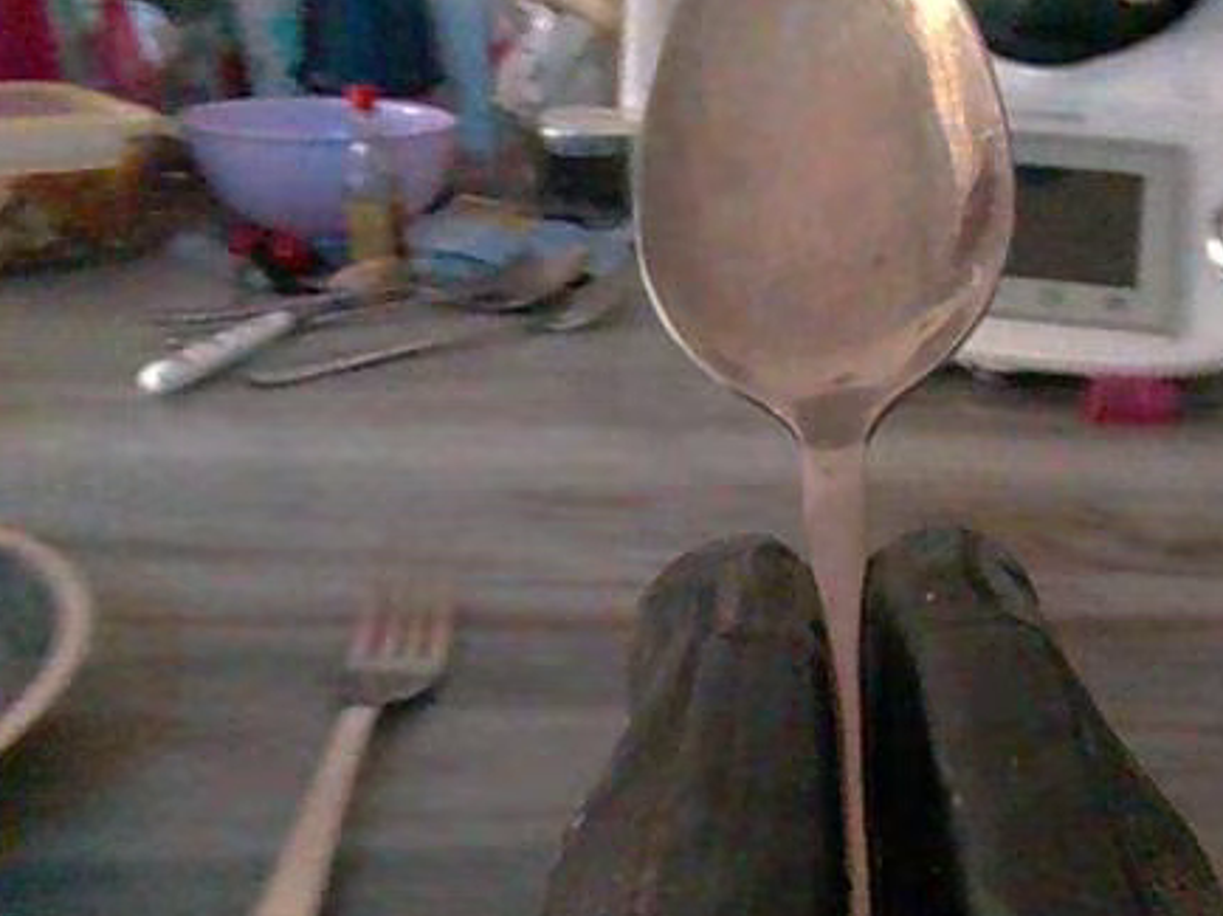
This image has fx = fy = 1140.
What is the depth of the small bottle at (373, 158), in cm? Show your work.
Actual size: about 7.5 cm
Edges: (373, 88), (373, 257)
Apparent size = 257 - 88 = 169 px
Distance = focal length * actual size / apparent size = 1140 * 7.5 / 169 = 50.6 cm
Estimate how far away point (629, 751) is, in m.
0.071
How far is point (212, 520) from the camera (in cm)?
32.4
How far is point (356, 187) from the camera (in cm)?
53.4
